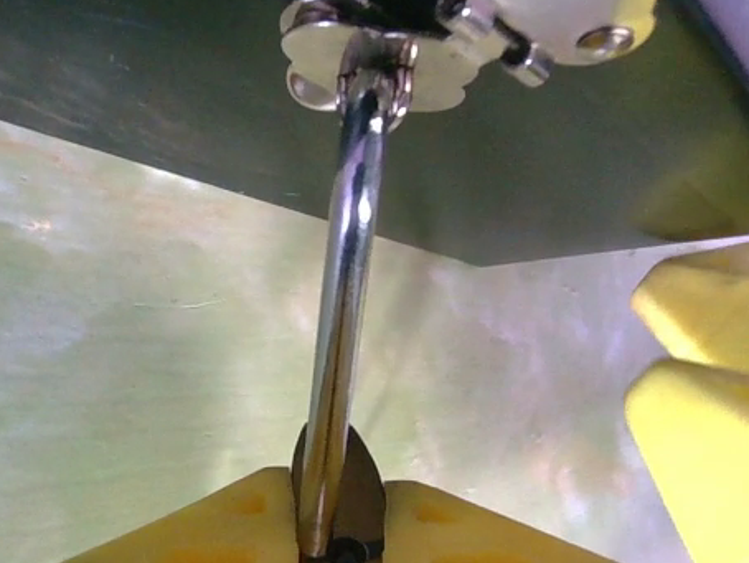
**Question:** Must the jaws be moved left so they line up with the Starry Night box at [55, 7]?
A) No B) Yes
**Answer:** B

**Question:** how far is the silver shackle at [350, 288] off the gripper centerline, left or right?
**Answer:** 0.1 cm right.

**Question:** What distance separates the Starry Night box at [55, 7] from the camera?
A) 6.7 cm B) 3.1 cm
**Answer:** A

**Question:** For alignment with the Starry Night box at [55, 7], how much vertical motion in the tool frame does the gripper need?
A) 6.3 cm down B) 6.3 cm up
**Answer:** B

